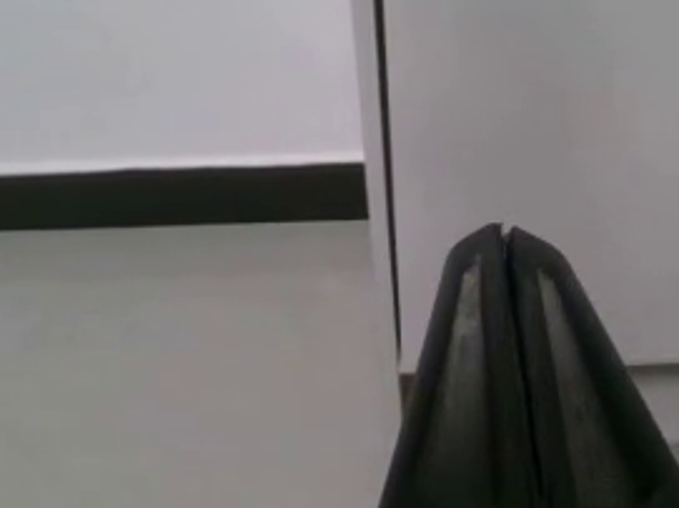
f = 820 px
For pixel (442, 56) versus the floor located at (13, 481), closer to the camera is pixel (442, 56).
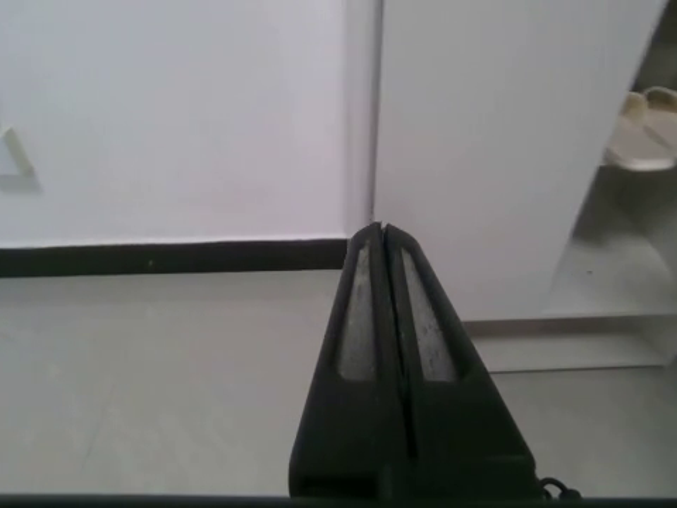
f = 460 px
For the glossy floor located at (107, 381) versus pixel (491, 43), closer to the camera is pixel (491, 43).
